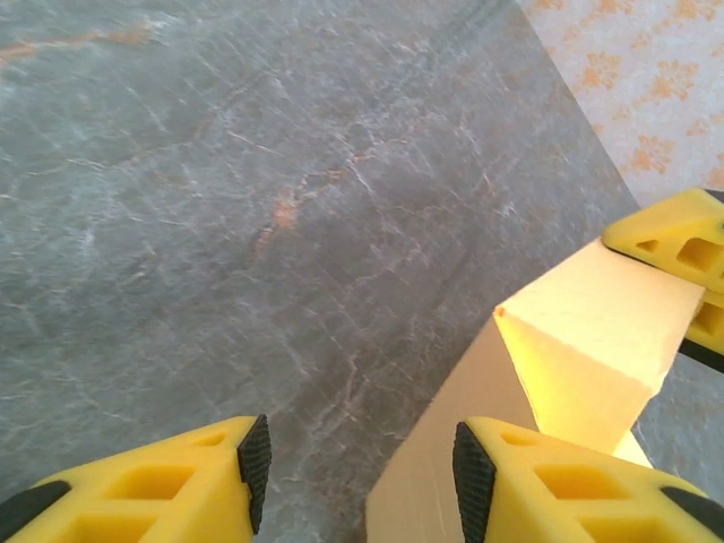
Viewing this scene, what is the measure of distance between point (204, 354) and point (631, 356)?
12.9 centimetres

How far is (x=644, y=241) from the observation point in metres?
0.16

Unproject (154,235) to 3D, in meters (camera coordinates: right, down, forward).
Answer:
(-0.073, -0.013, 0.161)

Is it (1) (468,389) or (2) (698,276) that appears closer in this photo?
(1) (468,389)

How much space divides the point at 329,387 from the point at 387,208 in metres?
0.11

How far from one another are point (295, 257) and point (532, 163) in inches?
11.97

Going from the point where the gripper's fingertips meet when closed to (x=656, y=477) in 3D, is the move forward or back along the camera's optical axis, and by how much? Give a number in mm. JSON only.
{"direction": "back", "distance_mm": 29}

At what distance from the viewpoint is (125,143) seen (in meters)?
0.17

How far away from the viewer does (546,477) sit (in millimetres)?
70

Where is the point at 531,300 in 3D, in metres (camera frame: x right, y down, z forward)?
(0.048, 0.008, 0.122)

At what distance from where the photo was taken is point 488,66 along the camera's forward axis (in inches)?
17.67

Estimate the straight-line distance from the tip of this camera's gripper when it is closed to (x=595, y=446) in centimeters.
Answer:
5.1

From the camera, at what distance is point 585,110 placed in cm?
65.7

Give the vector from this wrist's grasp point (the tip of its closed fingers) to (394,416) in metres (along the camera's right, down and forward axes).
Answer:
(0.015, 0.028, 0.101)

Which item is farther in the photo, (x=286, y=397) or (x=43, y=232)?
(x=286, y=397)

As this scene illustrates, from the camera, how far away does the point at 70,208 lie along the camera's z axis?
147 millimetres

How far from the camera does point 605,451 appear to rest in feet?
0.31

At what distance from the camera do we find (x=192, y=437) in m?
0.08

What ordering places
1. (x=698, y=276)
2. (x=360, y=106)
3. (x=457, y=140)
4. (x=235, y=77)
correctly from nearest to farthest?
(x=698, y=276)
(x=235, y=77)
(x=360, y=106)
(x=457, y=140)

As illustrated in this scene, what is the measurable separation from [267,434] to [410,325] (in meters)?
0.14

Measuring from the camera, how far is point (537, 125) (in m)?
0.47

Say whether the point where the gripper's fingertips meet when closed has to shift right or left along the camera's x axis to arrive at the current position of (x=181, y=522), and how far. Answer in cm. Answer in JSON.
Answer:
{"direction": "left", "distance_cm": 2.3}

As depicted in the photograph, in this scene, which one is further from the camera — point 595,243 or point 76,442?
point 595,243

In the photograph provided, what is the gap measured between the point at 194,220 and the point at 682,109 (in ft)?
2.17

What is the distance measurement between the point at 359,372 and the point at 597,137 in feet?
1.85

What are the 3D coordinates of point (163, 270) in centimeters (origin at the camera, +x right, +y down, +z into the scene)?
(-6.9, -0.1, 15.8)

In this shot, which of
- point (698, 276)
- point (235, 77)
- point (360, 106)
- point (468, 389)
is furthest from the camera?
point (360, 106)
